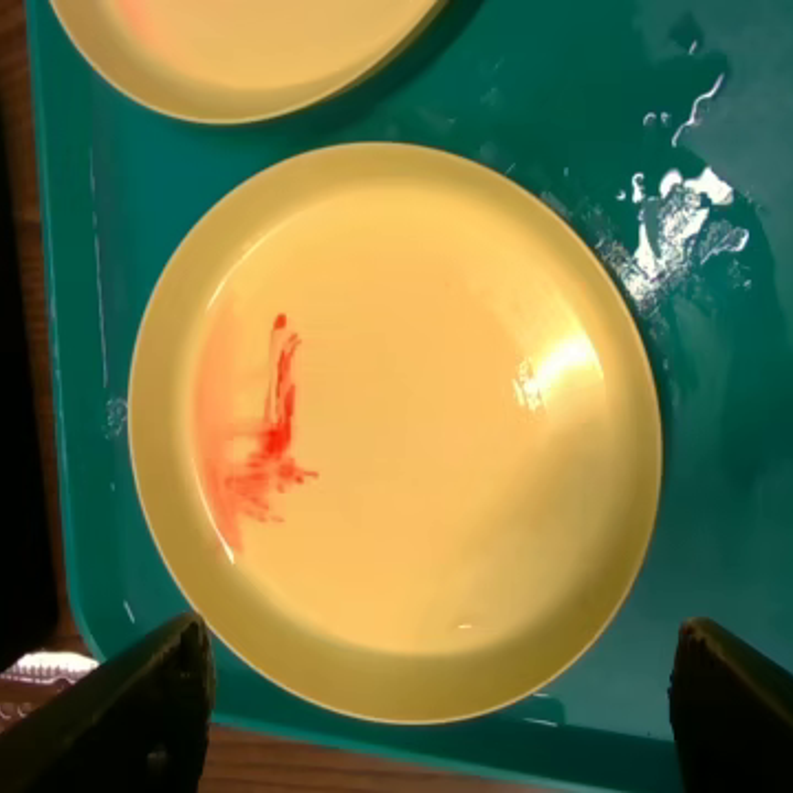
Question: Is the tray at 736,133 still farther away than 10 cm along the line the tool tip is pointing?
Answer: yes

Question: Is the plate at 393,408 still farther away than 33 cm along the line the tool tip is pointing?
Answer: no

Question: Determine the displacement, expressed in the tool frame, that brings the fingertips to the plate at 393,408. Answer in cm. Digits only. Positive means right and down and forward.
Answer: [-1.6, +3.4, +14.5]

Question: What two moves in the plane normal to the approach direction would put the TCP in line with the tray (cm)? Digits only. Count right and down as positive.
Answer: [+8.2, -5.5]

